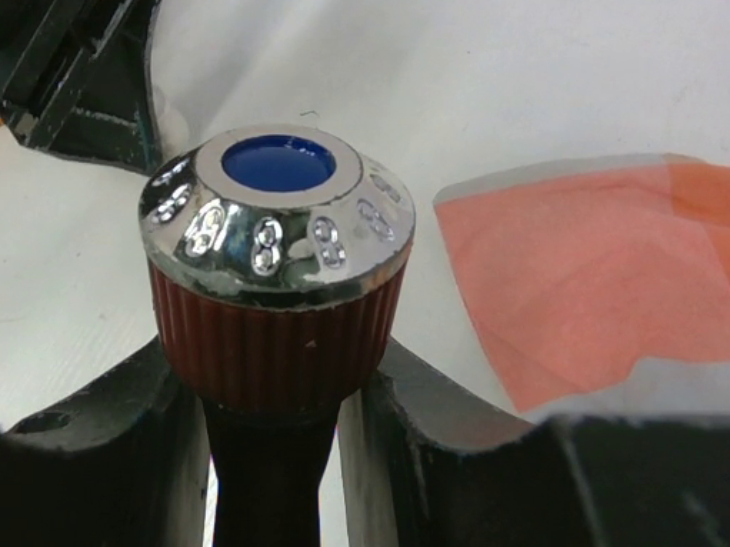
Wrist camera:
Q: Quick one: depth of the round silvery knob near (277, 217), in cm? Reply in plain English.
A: Estimated at 7.6 centimeters.
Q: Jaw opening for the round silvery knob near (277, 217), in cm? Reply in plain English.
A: Maybe 3.4 centimeters.
